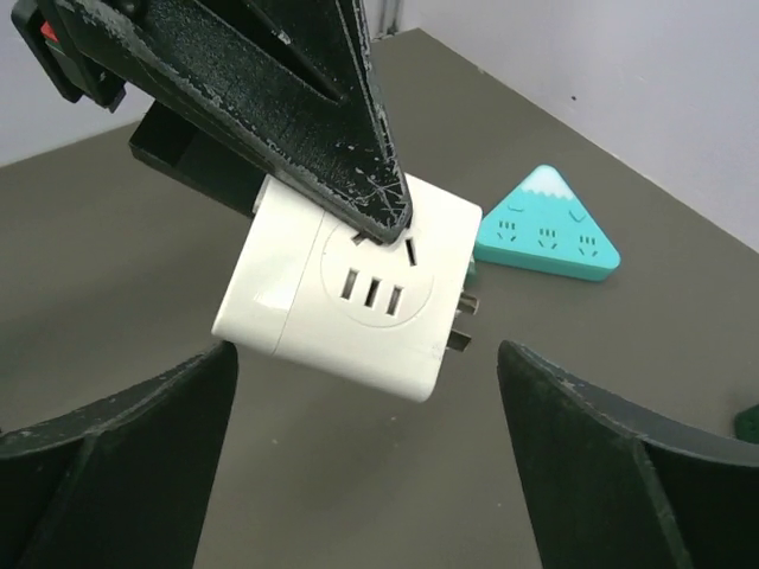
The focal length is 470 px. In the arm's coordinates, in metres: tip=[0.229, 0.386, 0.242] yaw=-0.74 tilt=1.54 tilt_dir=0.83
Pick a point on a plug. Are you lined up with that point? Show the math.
Plug: pixel (325, 299)
Spot straight below the gripper: (367, 351)
Offset right in the picture ≈ -0.014 m
Offset up in the picture ≈ -0.006 m (measured in the arm's xy plane; from this camera angle, the point appears above the landing spot)
Picture right, in the arm's axes = (cos(yaw), sin(yaw)) = (cos(-0.74), sin(-0.74)) = (0.738, -0.674)
Picture up, in the arm's axes = (-sin(yaw), cos(yaw)) = (0.674, 0.738)
Move = offset right × picture right + offset up × picture up = -0.014 × (0.738, -0.674) + (-0.006) × (0.674, 0.738) = (-0.014, 0.005) m
Goal = tip + move = (0.229, 0.386) + (-0.014, 0.005) = (0.215, 0.391) m
Length of the move = √((-0.014)² + 0.005²) = 0.015 m
Lined up (within 0.02 m)? 0.015 < 0.02, so yes
